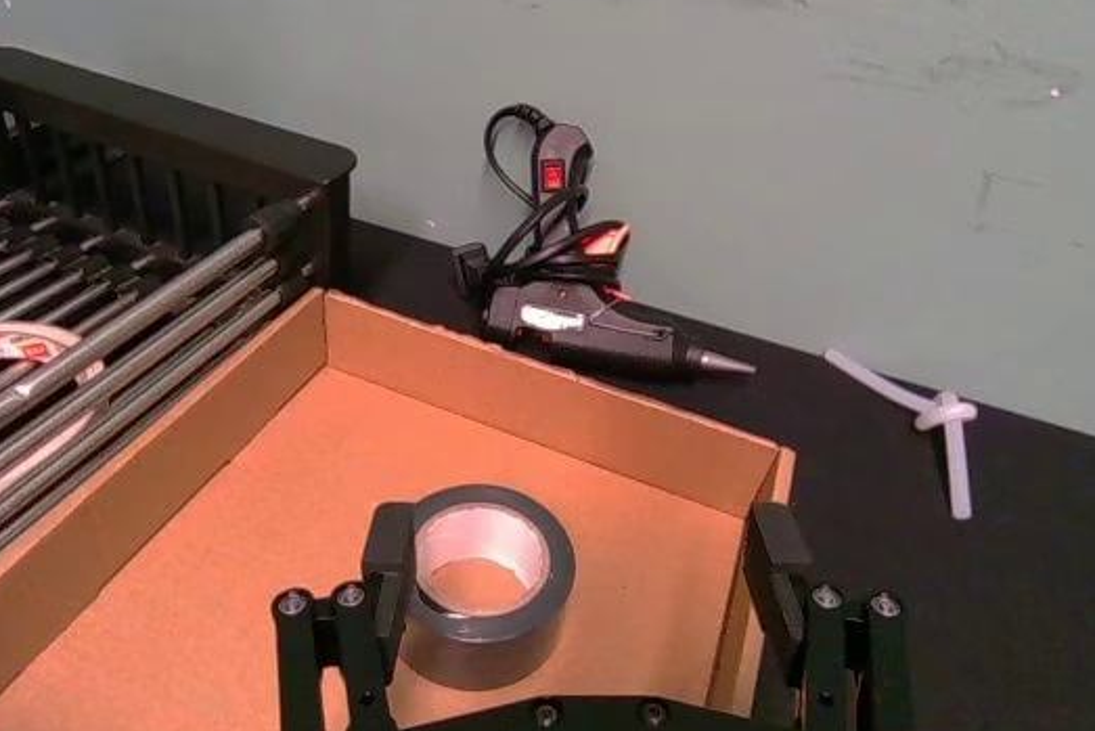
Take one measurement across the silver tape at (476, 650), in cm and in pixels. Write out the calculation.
Real size ≈ 6.2 cm
Edges: (481, 689), (500, 486)
Size in pixels = √((500 − 481)² + (689 − 486)²) = 204 px
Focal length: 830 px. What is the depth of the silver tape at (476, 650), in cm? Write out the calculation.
Distance from the camera = focal length × real size / size in pixels = 830 × 6.2 / 204 = 25.2 cm
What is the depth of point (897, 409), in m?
0.378
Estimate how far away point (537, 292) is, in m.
0.373
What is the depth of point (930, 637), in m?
0.281
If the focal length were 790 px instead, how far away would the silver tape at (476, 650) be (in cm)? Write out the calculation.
Distance from the camera = focal length × real size / size in pixels = 790 × 6.2 / 204 = 24.0 cm
